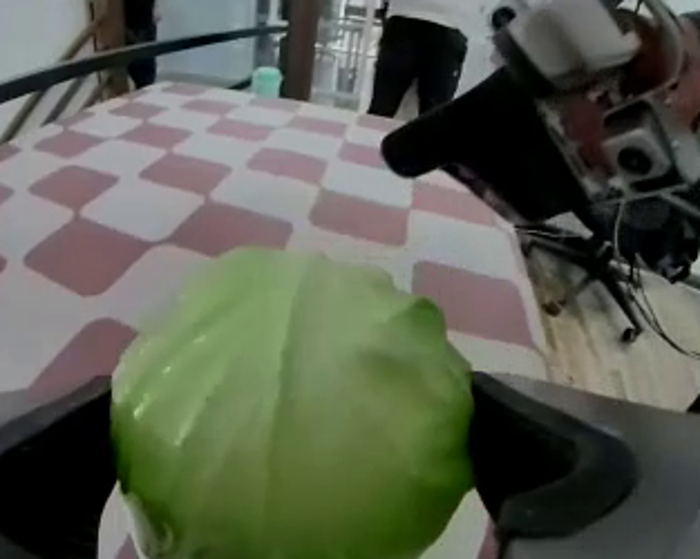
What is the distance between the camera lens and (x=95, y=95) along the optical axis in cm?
153.4

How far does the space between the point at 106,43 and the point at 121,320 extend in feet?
7.826

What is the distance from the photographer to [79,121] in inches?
13.02

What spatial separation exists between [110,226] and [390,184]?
0.258m

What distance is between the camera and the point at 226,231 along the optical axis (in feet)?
0.775

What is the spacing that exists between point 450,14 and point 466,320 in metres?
1.267

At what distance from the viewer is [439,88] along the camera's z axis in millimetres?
1220

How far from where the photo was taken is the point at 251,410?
6.5cm

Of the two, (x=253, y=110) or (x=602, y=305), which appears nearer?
(x=253, y=110)

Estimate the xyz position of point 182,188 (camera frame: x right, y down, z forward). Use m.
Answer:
(-0.147, -0.077, 0.264)

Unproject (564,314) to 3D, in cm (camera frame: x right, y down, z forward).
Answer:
(85.9, 15.9, 129.6)

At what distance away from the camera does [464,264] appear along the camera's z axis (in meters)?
0.255

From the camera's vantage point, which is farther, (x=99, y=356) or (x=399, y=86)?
(x=399, y=86)

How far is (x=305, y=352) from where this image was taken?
0.073 m

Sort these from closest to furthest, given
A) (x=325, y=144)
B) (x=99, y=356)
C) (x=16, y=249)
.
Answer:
(x=99, y=356) → (x=16, y=249) → (x=325, y=144)

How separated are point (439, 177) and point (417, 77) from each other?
1141mm

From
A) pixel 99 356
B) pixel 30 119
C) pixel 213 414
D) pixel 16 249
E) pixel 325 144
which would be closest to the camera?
pixel 213 414

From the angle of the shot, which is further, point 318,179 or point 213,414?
point 318,179

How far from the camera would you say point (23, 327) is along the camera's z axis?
140 millimetres

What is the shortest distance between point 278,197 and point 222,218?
0.057 meters

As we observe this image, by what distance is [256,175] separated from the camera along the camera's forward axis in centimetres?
30.2

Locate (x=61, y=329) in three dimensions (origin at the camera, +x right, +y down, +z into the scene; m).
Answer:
(-0.156, 0.035, 0.148)
